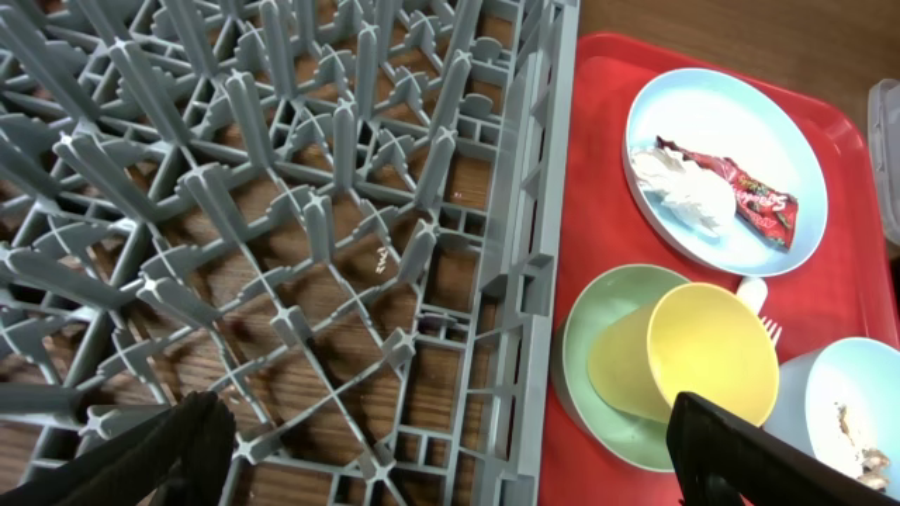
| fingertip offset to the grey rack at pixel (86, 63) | 0.23 m left, 0.06 m up, 0.23 m forward |
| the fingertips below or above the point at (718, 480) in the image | above |
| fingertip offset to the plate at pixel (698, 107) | 0.21 m right, 0.01 m up, 0.34 m forward |
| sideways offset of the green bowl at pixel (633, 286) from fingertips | 0.12 m right |
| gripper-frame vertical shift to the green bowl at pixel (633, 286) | 0.08 m down |
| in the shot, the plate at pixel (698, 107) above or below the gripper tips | above |
